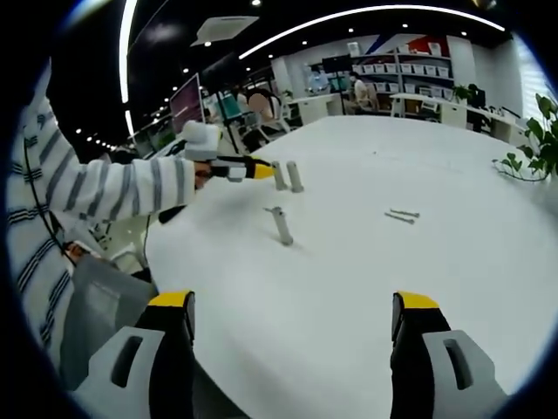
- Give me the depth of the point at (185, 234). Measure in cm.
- Around 37.2 cm.
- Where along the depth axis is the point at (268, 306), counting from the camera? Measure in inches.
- Close to 7.9 in.
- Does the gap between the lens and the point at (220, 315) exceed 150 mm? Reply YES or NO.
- YES.
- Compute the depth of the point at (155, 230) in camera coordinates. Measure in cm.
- Looks like 43.1 cm.
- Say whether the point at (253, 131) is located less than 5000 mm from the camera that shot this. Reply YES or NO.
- YES.
